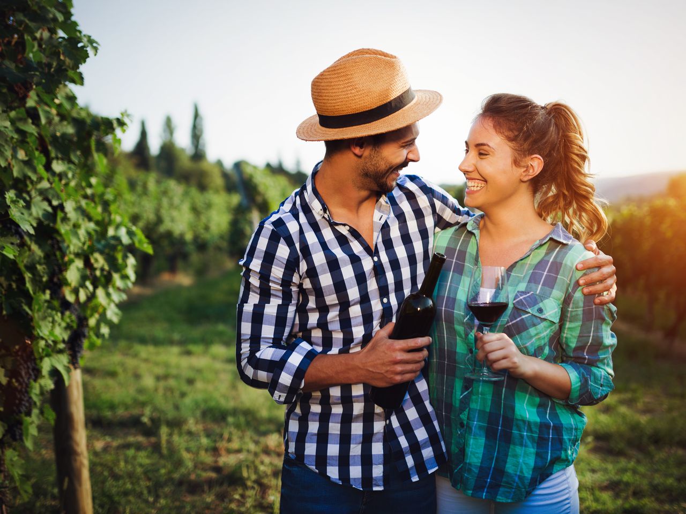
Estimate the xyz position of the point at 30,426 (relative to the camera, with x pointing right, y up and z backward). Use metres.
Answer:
(-1.68, -0.92, -2.77)

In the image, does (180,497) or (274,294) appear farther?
(180,497)

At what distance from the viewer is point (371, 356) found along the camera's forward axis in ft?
6.13

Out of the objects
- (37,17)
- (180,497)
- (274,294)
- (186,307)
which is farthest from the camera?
(186,307)

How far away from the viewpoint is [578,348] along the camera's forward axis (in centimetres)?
196

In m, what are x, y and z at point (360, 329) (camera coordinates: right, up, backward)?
(0.07, -0.29, -2.08)

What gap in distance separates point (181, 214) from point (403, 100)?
747 inches

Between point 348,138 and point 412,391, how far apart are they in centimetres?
108

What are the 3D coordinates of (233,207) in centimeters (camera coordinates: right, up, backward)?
(-544, 247, -2561)

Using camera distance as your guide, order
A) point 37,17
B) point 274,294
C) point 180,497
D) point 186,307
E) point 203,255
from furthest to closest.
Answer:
point 203,255 > point 186,307 > point 180,497 > point 37,17 > point 274,294

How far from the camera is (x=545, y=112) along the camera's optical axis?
222 cm

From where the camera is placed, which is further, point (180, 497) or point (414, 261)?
point (180, 497)

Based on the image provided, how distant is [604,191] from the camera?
261 cm

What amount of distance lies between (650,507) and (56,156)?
199 inches

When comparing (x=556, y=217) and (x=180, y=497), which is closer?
(x=556, y=217)

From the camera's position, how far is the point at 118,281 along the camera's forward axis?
3.60 meters

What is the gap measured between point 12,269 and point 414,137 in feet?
7.08

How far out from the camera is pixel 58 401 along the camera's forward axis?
345 cm

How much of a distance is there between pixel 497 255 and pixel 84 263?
8.84 feet

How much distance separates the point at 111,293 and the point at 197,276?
19.8m

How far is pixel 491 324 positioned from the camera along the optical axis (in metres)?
1.89

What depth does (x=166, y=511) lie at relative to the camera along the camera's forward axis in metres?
3.90

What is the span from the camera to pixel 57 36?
2.84m
